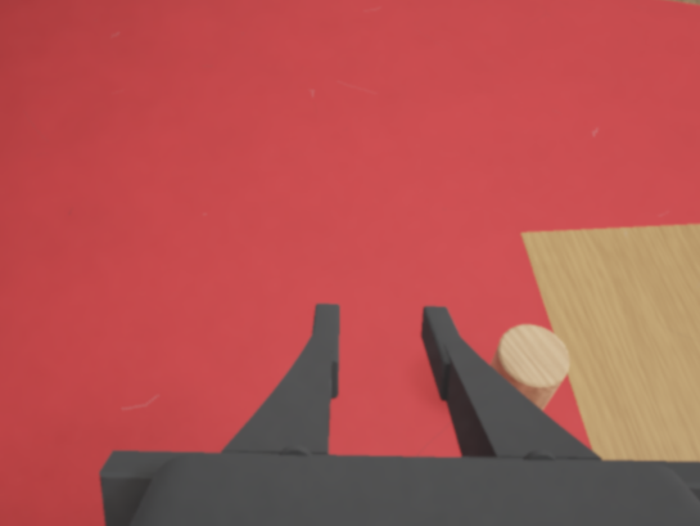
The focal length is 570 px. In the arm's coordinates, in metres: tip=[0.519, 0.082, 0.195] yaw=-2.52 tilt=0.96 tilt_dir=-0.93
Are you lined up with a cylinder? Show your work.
Cylinder: pixel (532, 362)
Where the gripper would land if lowered vertically: (366, 475)
Gap right in the image ≈ 0.068 m
Gap up in the image ≈ 0.034 m
Image right, in the arm's axes = (cos(yaw), sin(yaw)) = (cos(-2.52), sin(-2.52)) = (-0.813, -0.582)
Image up, in the arm's axes = (-sin(yaw), cos(yaw)) = (0.582, -0.813)
Move = gap right * image right + gap up * image up = 0.068 * (-0.813, -0.582) + 0.034 * (0.582, -0.813) = (-0.035, -0.067) m
New position = tip + move = (0.519, 0.082) + (-0.035, -0.067) = (0.484, 0.015) m
Length of the move = sqrt((-0.035)^2 + (-0.067)^2) = 0.076 m
Lined up (within 0.02 m)? 0.076 >= 0.02, so no
